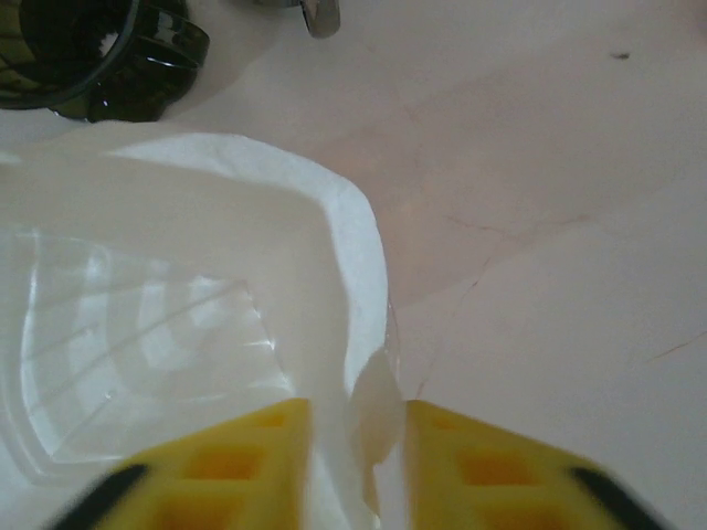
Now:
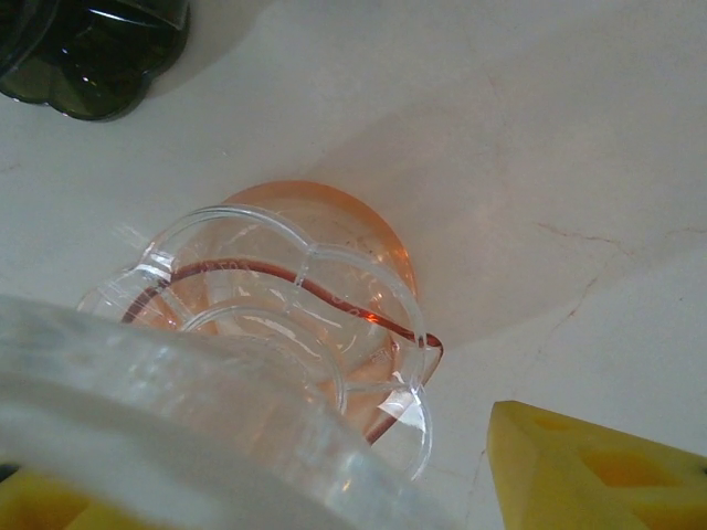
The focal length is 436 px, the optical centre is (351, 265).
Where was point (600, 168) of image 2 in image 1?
[487, 178]
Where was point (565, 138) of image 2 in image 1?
[461, 157]
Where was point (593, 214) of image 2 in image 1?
[485, 210]
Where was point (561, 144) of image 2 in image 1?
[459, 160]
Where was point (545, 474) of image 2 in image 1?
on the gripper
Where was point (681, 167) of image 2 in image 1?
[540, 178]
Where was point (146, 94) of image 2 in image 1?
[159, 116]
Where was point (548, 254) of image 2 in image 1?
[455, 239]
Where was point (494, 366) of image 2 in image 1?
[420, 327]
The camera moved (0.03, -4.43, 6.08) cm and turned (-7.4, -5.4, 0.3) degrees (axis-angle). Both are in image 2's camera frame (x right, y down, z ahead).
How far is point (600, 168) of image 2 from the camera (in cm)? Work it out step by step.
Same point in image 1: (487, 178)
Lens distortion: small
Corrected for the turn = (487, 178) rotated by (7.4, 5.4, -0.3) degrees = (539, 112)
Disparity in x = 539 − 600 = -61 px
Pixels from centre = 539 − 351 = 188 px
Depth = (focal length × move right − pixels from centre × move ahead) ÷ disparity = (436 × 0.03 − 188 × 6.08) ÷ (-61) = (13.08 − 1143.04) ÷ (-61) = -1129.96 ÷ (-61) = 18.5 cm
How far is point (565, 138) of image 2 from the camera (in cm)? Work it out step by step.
Same point in image 1: (461, 157)
Lens distortion: small
Corrected for the turn = (461, 157) rotated by (7.4, 5.4, -0.3) degrees = (511, 90)
Disparity in x = 511 − 565 = -54 px
Pixels from centre = 511 − 351 = 160 px
Depth = (focal length × move right − pixels from centre × move ahead) ÷ disparity = (436 × 0.03 − 160 × 6.08) ÷ (-54) = (13.08 − 972.8) ÷ (-54) = -959.72 ÷ (-54) = 17.8 cm
